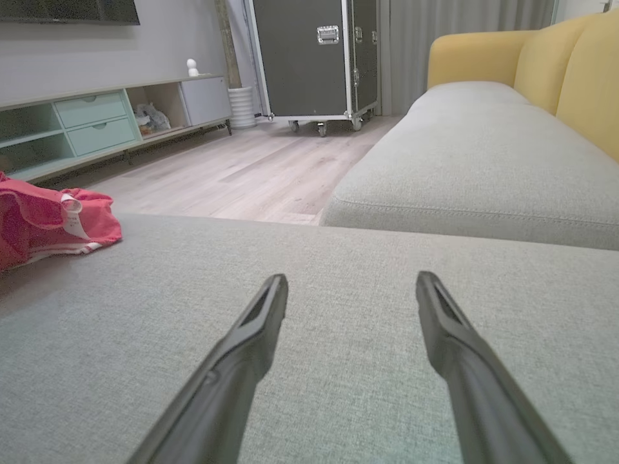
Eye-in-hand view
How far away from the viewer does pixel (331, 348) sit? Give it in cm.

That's 19.2 centimeters.

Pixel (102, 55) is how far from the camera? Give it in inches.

Maybe 91.8 inches.

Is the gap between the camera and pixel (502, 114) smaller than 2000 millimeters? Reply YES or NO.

YES

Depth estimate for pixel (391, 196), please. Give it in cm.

It's 52.9 centimeters away.

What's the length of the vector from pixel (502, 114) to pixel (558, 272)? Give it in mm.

Estimated: 917 millimeters.

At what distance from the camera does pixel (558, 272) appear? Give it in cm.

It's about 24.3 centimeters away.

